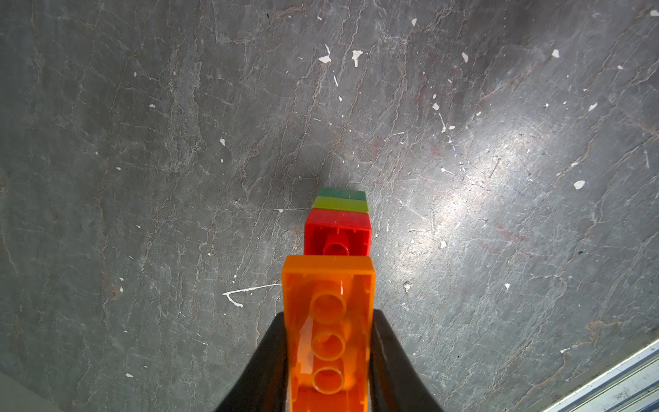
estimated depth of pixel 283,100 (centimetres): 19.3
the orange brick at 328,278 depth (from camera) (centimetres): 7.7
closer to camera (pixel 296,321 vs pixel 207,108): pixel 296,321
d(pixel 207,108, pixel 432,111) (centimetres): 19.0
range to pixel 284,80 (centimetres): 18.9
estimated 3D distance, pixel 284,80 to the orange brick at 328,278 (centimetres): 16.4
